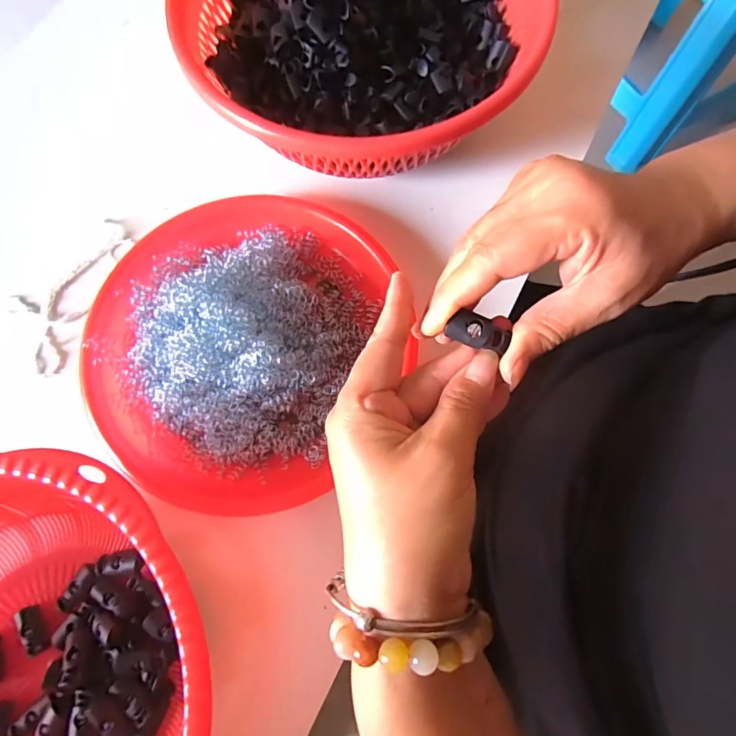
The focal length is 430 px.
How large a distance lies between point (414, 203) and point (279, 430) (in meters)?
0.213

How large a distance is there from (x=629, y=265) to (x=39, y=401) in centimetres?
37.8

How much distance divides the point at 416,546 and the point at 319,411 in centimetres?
15.4

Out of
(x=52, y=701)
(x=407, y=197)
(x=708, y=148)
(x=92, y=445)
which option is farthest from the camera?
(x=407, y=197)

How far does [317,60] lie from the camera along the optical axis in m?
0.298

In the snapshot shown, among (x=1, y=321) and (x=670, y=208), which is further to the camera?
(x=1, y=321)

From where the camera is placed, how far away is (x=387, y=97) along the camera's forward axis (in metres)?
0.302

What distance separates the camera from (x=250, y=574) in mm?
281

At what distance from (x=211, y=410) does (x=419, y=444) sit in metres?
0.173

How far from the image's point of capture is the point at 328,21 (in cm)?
28.3

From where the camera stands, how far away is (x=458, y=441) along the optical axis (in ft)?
0.544

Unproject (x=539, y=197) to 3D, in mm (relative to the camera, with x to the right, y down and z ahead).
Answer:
(69, -68, 172)

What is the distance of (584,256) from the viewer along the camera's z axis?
0.568ft

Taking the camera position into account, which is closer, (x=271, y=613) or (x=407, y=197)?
(x=271, y=613)

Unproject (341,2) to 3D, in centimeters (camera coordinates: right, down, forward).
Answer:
(-1.8, -24.6, 28.9)

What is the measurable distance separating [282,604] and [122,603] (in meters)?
0.095

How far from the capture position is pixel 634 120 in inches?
33.91

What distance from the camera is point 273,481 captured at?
0.915 feet

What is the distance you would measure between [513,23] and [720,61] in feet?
2.366

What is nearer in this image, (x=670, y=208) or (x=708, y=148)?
(x=670, y=208)

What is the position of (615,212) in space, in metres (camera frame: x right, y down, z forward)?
(0.094, -0.059, 0.163)

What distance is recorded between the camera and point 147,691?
245 millimetres

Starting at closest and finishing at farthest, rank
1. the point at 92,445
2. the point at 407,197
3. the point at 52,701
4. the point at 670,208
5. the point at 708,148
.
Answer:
the point at 670,208, the point at 708,148, the point at 52,701, the point at 92,445, the point at 407,197
